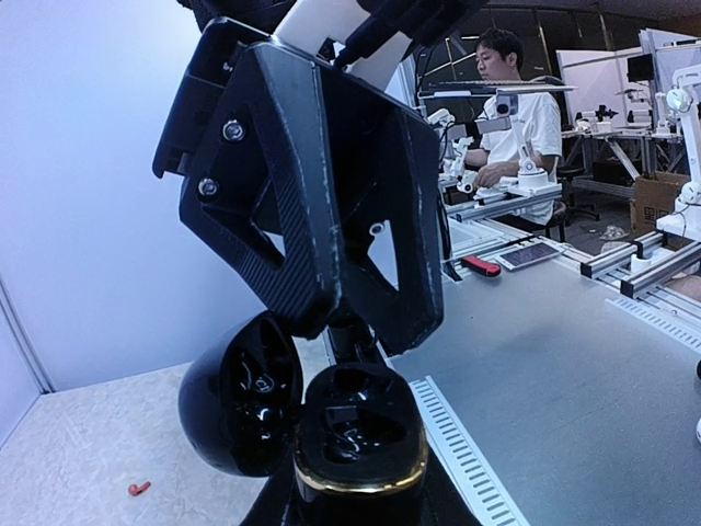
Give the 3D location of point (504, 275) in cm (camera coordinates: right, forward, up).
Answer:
(31.4, 75.6, -2.4)

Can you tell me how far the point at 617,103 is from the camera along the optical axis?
3312 millimetres

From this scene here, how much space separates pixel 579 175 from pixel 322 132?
4583 mm

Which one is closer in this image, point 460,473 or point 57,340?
point 460,473

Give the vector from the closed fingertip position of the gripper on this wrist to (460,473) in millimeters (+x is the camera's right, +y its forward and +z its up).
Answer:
(110, 251, -164)

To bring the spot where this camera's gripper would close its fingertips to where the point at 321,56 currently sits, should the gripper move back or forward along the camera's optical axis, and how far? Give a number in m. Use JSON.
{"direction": "forward", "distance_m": 0.033}

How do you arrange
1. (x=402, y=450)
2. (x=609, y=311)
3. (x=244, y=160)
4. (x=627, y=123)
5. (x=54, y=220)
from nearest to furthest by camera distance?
1. (x=402, y=450)
2. (x=244, y=160)
3. (x=609, y=311)
4. (x=54, y=220)
5. (x=627, y=123)

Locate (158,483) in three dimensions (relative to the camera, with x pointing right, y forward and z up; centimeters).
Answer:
(-25.1, 40.2, -28.5)

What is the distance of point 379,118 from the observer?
0.125m

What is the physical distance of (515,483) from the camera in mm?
311

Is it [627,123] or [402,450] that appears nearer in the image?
[402,450]

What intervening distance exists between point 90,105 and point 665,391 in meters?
1.048

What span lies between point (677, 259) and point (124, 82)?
44.30 inches

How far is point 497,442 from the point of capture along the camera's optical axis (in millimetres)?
371

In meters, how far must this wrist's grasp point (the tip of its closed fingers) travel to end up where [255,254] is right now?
0.059

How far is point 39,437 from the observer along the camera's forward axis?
51.4 centimetres

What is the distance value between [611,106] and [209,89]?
15.503 ft

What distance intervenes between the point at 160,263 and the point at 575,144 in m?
4.284

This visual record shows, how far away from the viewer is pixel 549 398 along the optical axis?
40.7 centimetres

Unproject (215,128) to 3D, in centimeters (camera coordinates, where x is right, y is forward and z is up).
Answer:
(-4.2, 10.8, 4.1)

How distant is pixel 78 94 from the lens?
0.595 meters

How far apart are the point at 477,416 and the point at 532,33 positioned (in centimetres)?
478.2

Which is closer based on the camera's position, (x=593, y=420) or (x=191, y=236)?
(x=593, y=420)

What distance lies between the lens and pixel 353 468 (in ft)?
0.204

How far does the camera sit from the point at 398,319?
3.70 inches

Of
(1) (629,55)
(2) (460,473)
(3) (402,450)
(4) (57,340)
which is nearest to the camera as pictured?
(3) (402,450)

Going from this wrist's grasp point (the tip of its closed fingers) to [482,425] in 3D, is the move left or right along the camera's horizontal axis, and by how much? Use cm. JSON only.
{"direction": "right", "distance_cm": 14.9}
